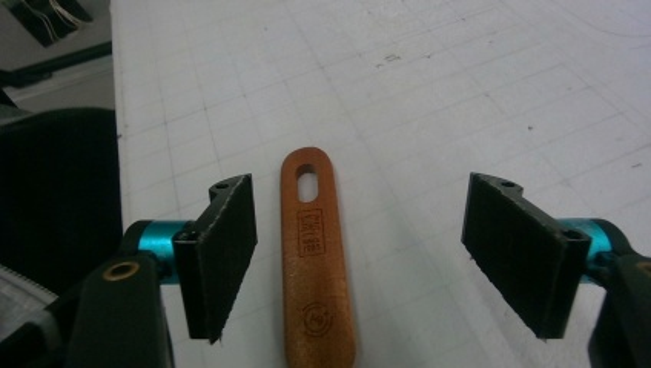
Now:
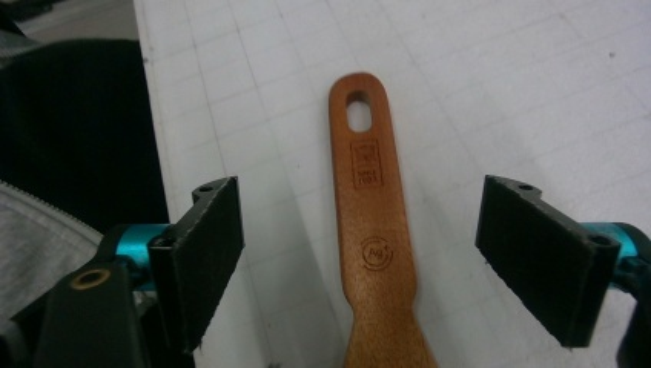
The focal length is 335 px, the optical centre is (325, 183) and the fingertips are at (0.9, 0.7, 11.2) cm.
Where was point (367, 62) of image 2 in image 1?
[318, 136]
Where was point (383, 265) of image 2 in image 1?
[323, 330]
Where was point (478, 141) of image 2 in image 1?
[416, 208]
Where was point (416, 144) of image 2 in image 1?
[360, 212]
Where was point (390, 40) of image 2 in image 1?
[339, 117]
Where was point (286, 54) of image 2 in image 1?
[246, 130]
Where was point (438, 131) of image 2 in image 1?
[379, 199]
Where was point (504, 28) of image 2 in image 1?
[438, 105]
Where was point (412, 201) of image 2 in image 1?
[354, 265]
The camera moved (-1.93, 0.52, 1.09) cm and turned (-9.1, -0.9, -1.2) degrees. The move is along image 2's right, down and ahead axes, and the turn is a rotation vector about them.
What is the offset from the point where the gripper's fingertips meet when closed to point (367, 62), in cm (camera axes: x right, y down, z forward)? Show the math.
Match in image 1: (318, 136)
Lens distortion: small
Corrected for the turn = (318, 136) rotated by (9.1, 0.9, 1.2) degrees = (325, 80)
Parallax in x = 325 - 367 = -42 px
Pixels from centre = 325 - 325 = 0 px
Depth = (focal length * move right - pixels from centre * move ahead) / parallax = (335 * (-1.93) - 0 * 1.09) / (-42) = (-646.55 - 0) / (-42) = -646.55 / (-42) = 15.4 cm
Right of the camera = (x - centre x) * depth / focal length = (367 - 325) * 15.4 / 335 = 1.9 cm
Down from the camera = (y - centre y) * depth / focal length = (62 - 183) * 15.4 / 335 = -5.6 cm
Offset = (right, down, depth) - fingertips = (1.9, -5.6, 15.4) - (0.9, 0.7, 11.2) = (1.0, -6.3, 4.2) cm
Between the fingers? no
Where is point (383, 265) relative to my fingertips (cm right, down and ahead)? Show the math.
Match in image 1: (323, 330)
Lens distortion: small
Corrected for the turn = (323, 330) rotated by (9.1, 0.9, 1.2) degrees = (326, 270)
Parallax in x = 326 - 383 = -57 px
Pixels from centre = 326 - 325 = 1 px
Depth = (focal length * move right - pixels from centre * move ahead) / parallax = (335 * (-1.93) - 1 * 1.09) / (-57) = (-646.55 - 1.09) / (-57) = -647.64 / (-57) = 11.4 cm
Right of the camera = (x - centre x) * depth / focal length = (383 - 325) * 11.4 / 335 = 2.0 cm
Down from the camera = (y - centre y) * depth / focal length = (265 - 183) * 11.4 / 335 = 2.8 cm
Offset = (right, down, depth) - fingertips = (2.0, 2.8, 11.4) - (0.9, 0.7, 11.2) = (1.1, 2.1, 0.2) cm
Between the fingers? no
